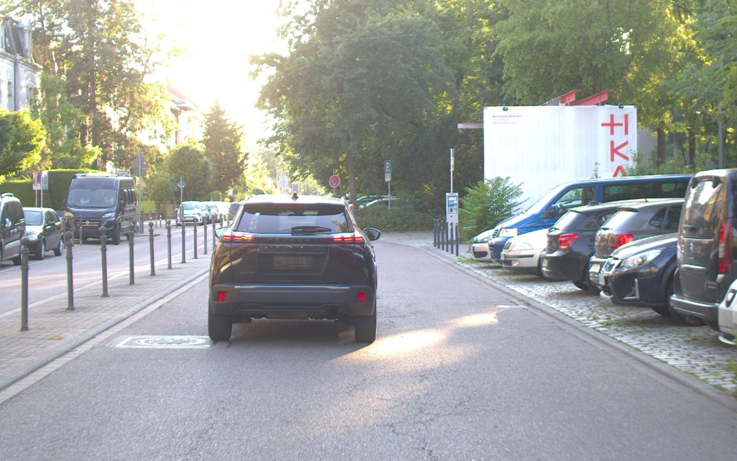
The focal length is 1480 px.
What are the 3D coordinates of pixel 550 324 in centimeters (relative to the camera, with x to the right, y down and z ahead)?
(226, 116, 1841)

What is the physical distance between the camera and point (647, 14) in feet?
165

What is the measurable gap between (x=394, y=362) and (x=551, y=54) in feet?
123

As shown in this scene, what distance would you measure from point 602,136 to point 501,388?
27.6 meters

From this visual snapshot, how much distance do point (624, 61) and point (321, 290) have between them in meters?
35.8

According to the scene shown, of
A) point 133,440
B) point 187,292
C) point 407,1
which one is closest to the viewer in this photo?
point 133,440

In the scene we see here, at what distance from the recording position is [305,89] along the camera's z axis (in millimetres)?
68935

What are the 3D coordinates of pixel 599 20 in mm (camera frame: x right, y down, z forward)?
(7583, -6848, 48380)

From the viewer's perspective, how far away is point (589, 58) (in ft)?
163

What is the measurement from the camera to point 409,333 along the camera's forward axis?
16.9 m

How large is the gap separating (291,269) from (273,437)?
5.05 m

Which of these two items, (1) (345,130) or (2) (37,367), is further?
(1) (345,130)

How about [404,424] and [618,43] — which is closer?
[404,424]

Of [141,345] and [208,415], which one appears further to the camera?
[141,345]

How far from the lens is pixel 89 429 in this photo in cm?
980

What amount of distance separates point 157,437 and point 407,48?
57.8 m

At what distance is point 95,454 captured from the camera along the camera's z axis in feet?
29.1

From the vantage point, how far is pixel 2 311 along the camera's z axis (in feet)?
68.4

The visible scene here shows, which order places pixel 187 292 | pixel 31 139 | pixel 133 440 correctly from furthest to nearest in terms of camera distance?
pixel 31 139
pixel 187 292
pixel 133 440

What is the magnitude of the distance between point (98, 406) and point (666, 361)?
572 centimetres

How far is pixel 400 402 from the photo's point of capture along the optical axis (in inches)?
444

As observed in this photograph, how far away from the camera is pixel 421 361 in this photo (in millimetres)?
14066

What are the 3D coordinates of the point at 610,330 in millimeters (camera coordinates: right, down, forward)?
(2829, 1159, 17317)
